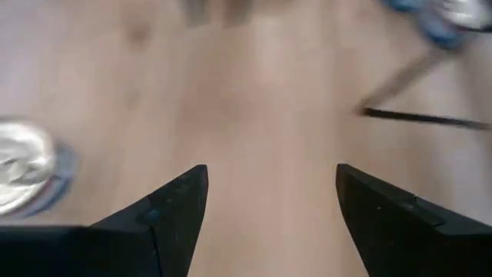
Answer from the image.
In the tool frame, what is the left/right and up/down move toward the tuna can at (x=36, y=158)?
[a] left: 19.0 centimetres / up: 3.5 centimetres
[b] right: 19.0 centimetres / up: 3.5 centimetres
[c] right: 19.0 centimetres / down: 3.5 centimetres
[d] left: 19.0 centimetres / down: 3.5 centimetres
d
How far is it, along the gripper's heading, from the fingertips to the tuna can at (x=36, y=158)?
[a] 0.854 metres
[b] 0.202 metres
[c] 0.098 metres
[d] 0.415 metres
c
